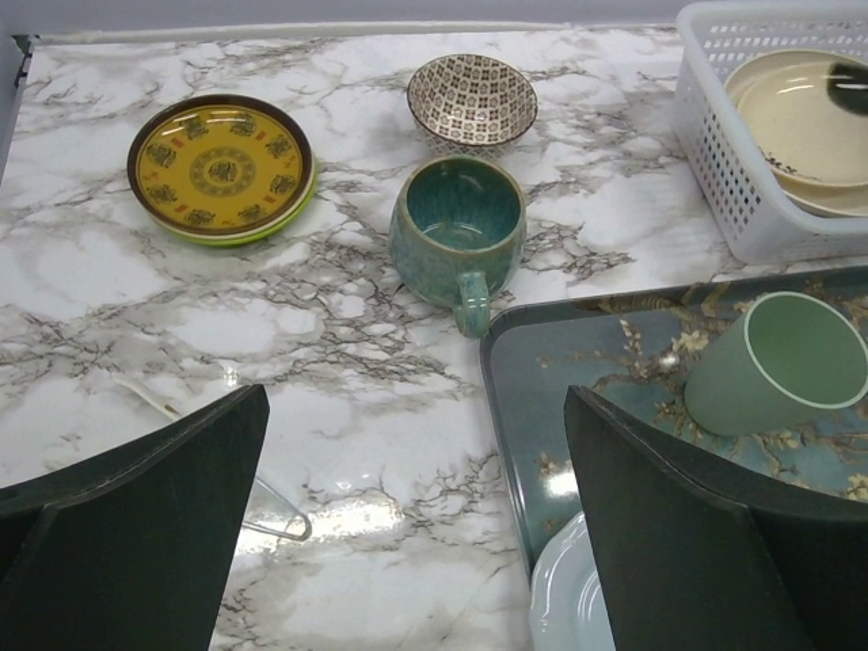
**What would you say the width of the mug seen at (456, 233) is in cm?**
10.0 cm

